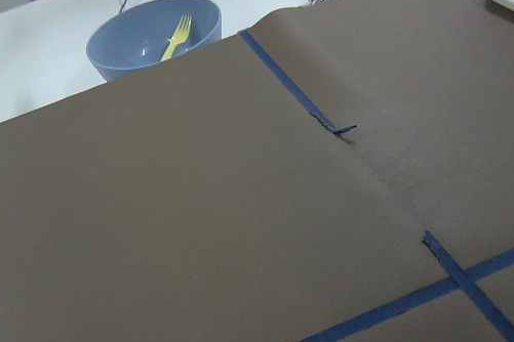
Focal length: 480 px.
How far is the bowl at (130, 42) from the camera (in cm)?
67.5
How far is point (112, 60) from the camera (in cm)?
69.1
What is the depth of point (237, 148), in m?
0.44
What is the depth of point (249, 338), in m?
0.31
